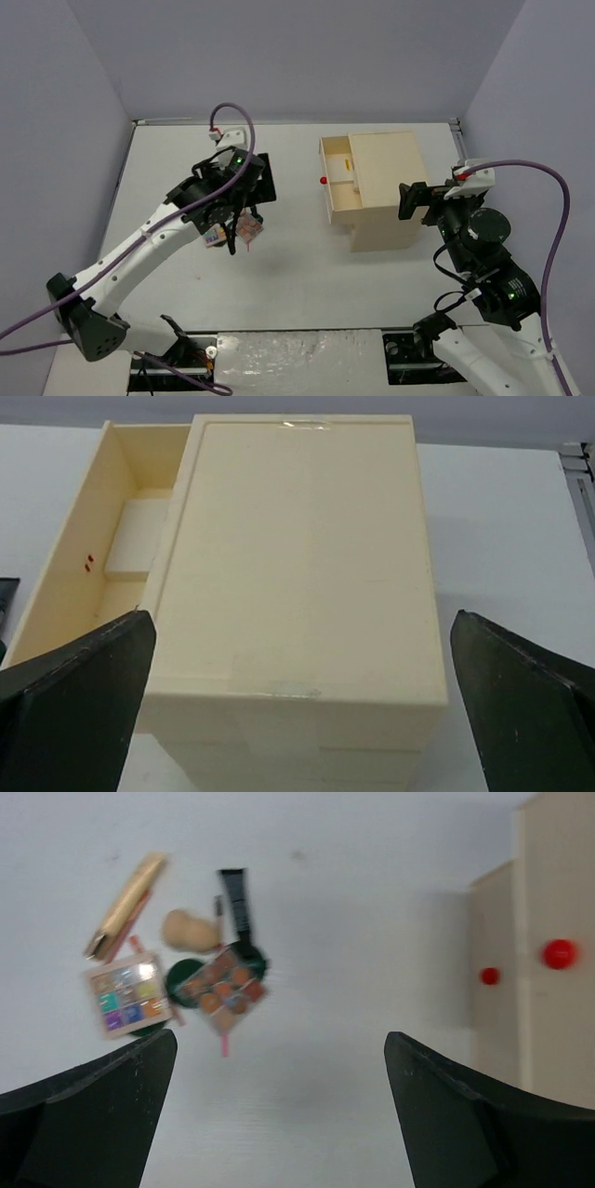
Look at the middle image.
(1) Side of the pale flat case at [138, 531] with respect to the end effector: left or right?
Solution: Left
(2) Ignoring left-right and up-down, how far ahead of the fingers along the tool axis is the pale flat case at [138, 531]? No need to be exact.
Solution: Around 7 inches
